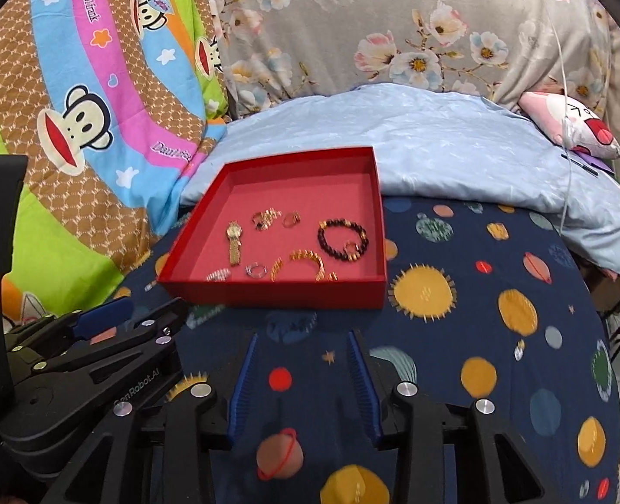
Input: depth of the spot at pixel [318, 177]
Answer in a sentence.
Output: I'd say 16.3 inches.
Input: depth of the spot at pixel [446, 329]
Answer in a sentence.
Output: I'd say 8.4 inches.
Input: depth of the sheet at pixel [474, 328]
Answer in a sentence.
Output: I'd say 8.1 inches.
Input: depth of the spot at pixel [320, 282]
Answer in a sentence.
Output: I'd say 8.8 inches.
